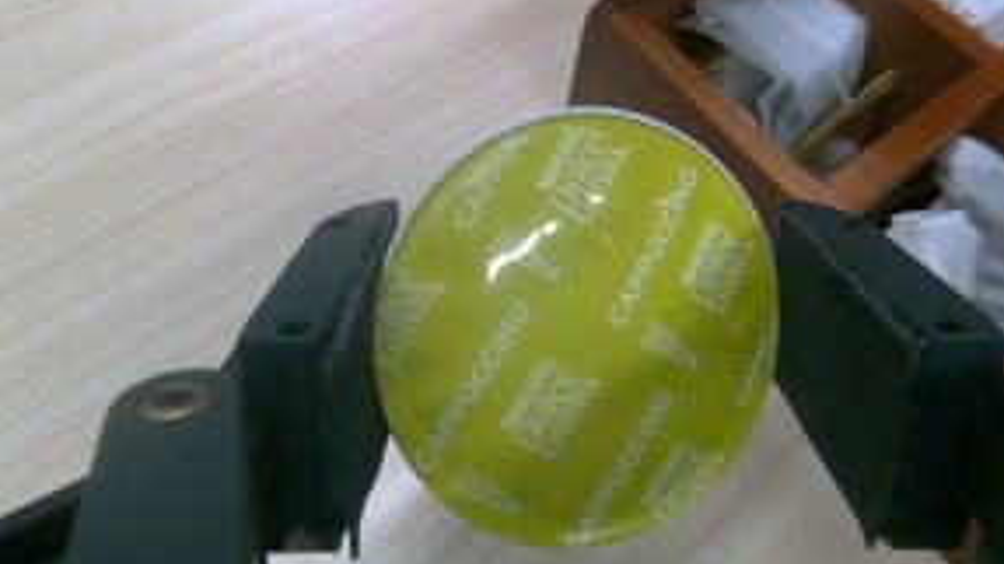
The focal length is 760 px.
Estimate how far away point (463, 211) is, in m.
0.08
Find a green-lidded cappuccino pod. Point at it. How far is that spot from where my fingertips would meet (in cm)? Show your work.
Where the fingertips would meet: pixel (579, 261), depth ~ 11.4 cm
Green-lidded cappuccino pod: pixel (578, 306), depth ~ 8.2 cm
Ahead = object depth - fingertip depth = 8.2 - 11.4 = -3.2 cm
Right of the fingertips ~ -0.3 cm
Down from the fingertips ~ 0.3 cm
Total distance = sqrt(ahead**2 + right**2 + down**2) = sqrt((-3.2)**2 + (-0.3)**2 + 0.3**2) = 3.2 cm
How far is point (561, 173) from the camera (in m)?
0.09
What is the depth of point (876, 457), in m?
0.07
